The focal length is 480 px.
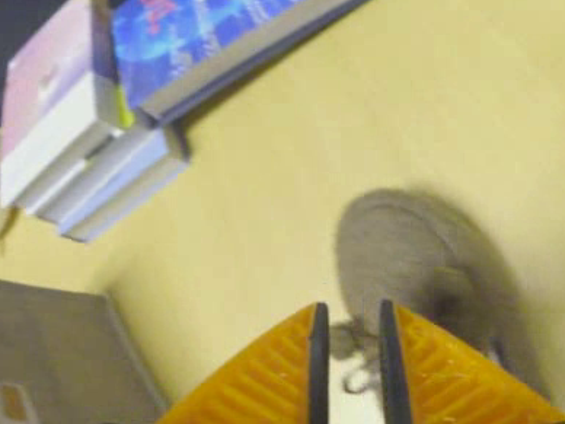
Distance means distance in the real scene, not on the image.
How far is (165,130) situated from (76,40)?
0.523 ft

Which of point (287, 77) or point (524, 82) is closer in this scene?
point (524, 82)

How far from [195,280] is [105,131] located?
154 millimetres

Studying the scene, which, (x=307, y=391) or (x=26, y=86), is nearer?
(x=307, y=391)

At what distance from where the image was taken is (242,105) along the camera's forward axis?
15.62 inches

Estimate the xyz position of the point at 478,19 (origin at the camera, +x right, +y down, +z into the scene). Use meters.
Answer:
(0.138, -0.155, 0.293)

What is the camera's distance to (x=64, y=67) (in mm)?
415

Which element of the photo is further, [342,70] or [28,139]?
[28,139]

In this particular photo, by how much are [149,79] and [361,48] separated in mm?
177

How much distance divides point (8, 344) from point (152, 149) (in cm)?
21.9

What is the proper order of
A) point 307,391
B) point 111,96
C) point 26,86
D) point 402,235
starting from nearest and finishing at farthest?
point 307,391 < point 402,235 < point 111,96 < point 26,86

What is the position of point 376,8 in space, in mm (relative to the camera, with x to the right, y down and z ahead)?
(73, -187, 344)

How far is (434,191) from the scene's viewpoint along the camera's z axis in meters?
0.289

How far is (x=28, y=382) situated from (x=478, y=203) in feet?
1.059

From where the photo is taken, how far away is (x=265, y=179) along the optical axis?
1.197 ft

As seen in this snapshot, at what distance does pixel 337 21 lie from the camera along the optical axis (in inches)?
14.31

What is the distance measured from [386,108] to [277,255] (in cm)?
14.3

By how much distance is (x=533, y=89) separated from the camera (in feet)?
0.860

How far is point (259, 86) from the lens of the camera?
0.391 meters

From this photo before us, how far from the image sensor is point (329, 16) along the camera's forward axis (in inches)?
13.90

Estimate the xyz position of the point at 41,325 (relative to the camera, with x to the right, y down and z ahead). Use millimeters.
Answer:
(-185, 106, 326)

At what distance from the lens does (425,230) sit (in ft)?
0.735

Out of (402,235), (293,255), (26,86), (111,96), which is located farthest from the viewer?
(26,86)
